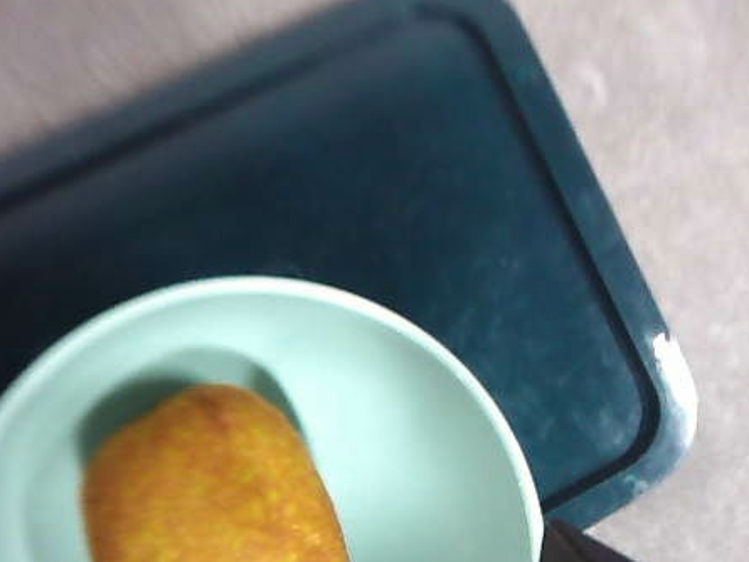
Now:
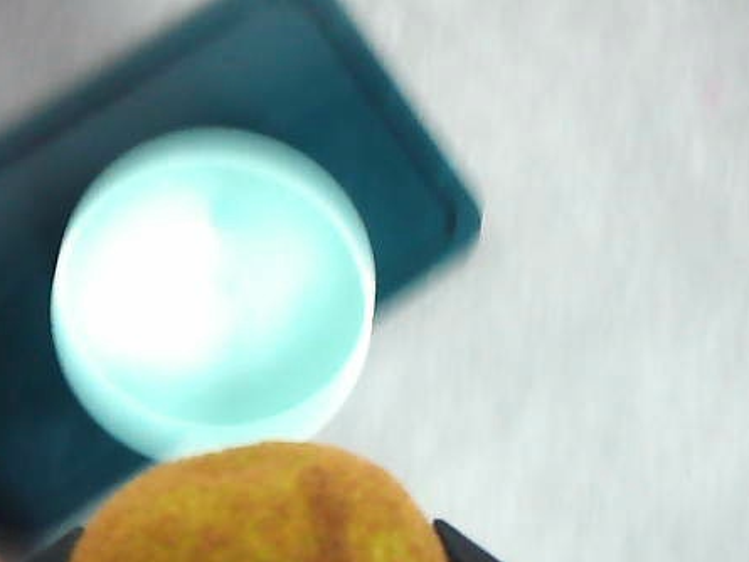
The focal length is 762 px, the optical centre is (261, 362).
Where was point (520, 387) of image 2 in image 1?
out of view
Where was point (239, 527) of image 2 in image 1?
moved
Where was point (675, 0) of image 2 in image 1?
out of view
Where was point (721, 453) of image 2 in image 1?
out of view
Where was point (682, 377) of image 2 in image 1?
out of view
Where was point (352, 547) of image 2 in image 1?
moved
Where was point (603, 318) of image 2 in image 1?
out of view
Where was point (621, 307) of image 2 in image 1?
out of view
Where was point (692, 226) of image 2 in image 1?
out of view
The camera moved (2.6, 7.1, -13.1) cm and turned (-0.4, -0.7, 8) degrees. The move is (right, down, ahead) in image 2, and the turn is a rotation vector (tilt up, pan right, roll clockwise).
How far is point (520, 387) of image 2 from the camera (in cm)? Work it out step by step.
Same point in image 1: out of view, so can't triangulate
Depth by eye ≈ 36.2 cm
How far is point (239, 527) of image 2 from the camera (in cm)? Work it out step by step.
Same point in image 1: it moved, so can't triangulate
Depth by eye ≈ 9.1 cm
